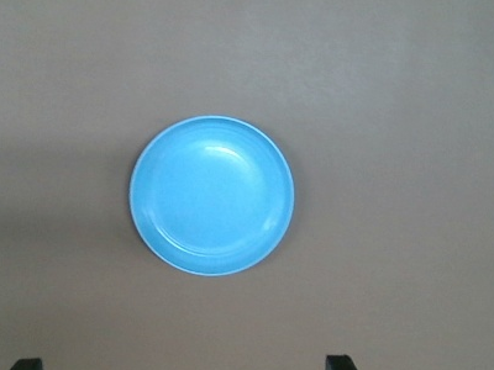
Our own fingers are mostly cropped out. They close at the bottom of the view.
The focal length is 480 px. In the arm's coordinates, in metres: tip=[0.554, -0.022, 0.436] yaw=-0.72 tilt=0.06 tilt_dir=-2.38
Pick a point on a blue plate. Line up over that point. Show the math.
Blue plate: at (210, 186)
Where the gripper would land: (207, 177)
Offset right in the picture ≈ 0.003 m
Offset up in the picture ≈ -0.012 m
Picture right, in the arm's axes = (cos(yaw), sin(yaw)) = (cos(-0.72), sin(-0.72)) = (0.752, -0.659)
Picture up, in the arm's axes = (-sin(yaw), cos(yaw)) = (0.659, 0.752)
Move = offset right * picture right + offset up * picture up = 0.003 * (0.752, -0.659) + (-0.012) * (0.659, 0.752) = (-0.006, -0.011) m
Target = tip + move = (0.554, -0.022) + (-0.006, -0.011) = (0.548, -0.033) m
Distance to move = sqrt((-0.006)^2 + (-0.011)^2) = 0.013 m
Lined up already (within 0.02 m)? 0.013 < 0.02, so yes
